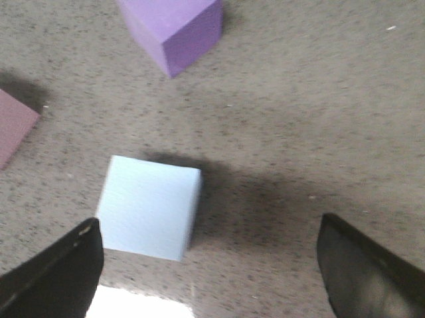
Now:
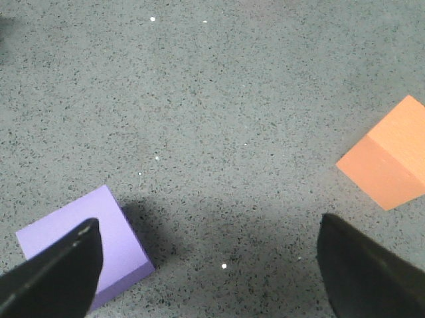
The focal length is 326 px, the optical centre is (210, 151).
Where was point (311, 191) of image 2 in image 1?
out of view
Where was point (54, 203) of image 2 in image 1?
out of view
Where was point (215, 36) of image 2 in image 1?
out of view
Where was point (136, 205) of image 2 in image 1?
out of view
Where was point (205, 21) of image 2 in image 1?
out of view
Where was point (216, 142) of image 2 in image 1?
out of view
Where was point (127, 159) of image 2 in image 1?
out of view
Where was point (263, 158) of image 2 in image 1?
out of view
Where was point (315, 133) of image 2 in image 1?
out of view
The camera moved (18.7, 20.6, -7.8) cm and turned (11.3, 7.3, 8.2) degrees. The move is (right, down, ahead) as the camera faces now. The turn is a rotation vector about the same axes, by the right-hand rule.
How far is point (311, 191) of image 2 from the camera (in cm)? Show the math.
Match in image 1: out of view, so can't triangulate
Estimated depth ≈ 29.5 cm
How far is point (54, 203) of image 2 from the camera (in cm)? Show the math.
Match in image 1: out of view, so can't triangulate
Estimated depth ≈ 27.2 cm
